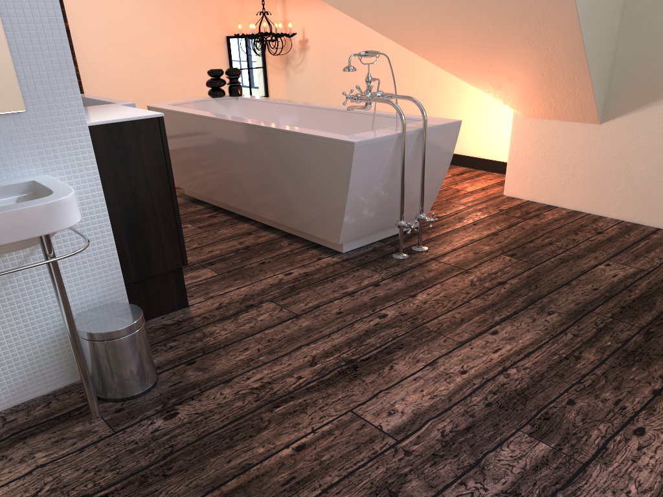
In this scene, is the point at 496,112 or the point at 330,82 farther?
the point at 330,82

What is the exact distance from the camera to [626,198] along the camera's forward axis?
344 centimetres

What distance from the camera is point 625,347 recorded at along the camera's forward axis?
2176mm

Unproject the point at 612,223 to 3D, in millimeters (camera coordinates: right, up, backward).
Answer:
(1691, 288, -3457)

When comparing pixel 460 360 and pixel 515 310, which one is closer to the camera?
pixel 460 360

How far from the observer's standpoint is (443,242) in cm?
323

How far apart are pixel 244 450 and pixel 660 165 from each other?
112 inches

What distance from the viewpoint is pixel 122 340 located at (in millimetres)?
1847

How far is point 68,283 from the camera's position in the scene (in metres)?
1.92

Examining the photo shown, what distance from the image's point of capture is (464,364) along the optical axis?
2104 mm

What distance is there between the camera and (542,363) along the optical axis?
209cm

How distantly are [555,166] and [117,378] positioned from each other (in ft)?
9.85

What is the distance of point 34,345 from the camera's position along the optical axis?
192cm

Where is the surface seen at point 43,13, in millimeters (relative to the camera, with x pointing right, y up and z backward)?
(-819, 735, -1632)

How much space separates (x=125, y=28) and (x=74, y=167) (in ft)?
12.8

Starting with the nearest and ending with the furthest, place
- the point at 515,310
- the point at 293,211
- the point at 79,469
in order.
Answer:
the point at 79,469 < the point at 515,310 < the point at 293,211

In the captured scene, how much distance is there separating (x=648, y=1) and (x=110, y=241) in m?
2.99

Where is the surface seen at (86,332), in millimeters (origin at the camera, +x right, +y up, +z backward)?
(-776, -195, -1818)

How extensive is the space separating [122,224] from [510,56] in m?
2.46

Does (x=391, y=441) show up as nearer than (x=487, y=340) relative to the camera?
Yes

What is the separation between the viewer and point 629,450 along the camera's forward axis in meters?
1.67

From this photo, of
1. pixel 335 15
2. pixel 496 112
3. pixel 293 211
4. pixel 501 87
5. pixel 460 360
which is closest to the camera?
pixel 460 360

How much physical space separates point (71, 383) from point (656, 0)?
336 cm
